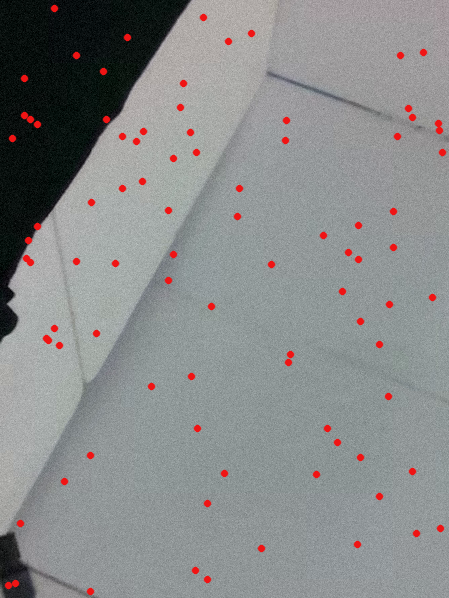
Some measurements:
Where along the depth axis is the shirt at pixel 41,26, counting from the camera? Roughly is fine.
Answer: 52 cm
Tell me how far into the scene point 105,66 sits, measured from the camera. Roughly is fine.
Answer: 63 cm
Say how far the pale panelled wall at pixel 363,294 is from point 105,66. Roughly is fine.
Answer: 50 cm
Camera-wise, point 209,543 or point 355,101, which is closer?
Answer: Point 209,543
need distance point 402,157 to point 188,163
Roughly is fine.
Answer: 32 cm
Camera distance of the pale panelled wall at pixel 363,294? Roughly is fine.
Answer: 101 cm
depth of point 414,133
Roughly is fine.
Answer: 113 cm
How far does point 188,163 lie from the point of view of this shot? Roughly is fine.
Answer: 98 cm
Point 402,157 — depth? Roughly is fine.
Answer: 112 cm
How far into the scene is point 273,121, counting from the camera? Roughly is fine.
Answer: 115 cm
